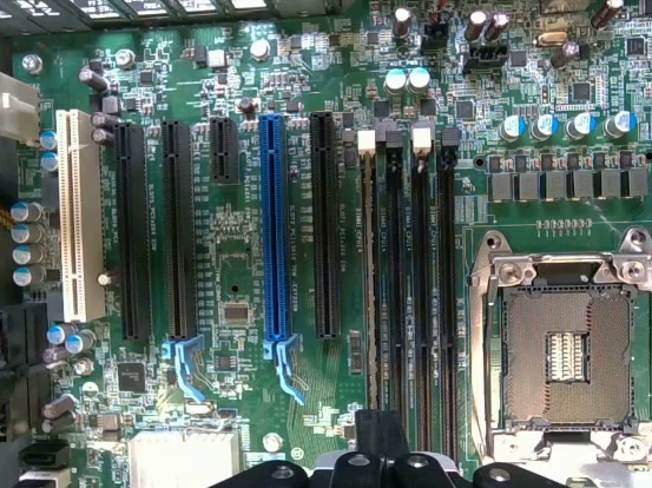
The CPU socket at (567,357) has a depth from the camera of 7.2 in.
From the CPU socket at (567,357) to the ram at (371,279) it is 3.3 in.
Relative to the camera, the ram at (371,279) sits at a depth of 7.4 in.
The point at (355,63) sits 7.5 in from the camera.
